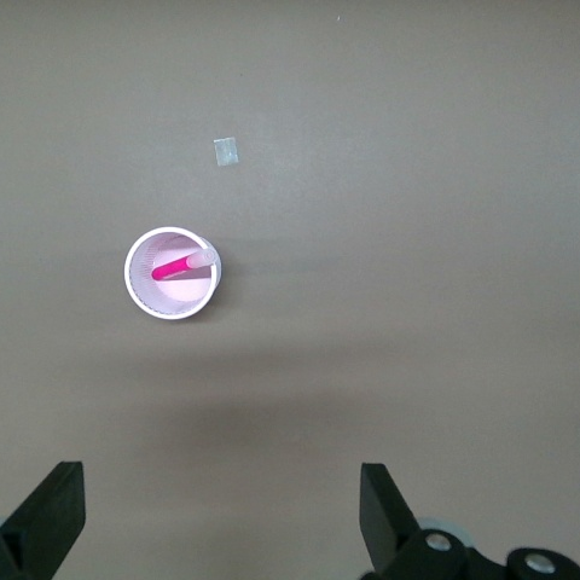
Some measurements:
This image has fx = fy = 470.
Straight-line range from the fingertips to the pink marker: three hundred fifty-one millimetres.
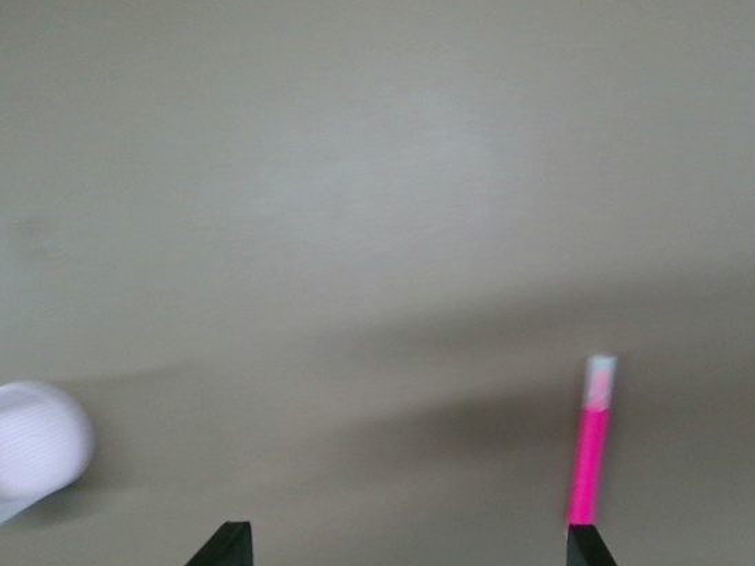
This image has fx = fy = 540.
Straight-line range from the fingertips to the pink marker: two hundred twenty-seven millimetres.
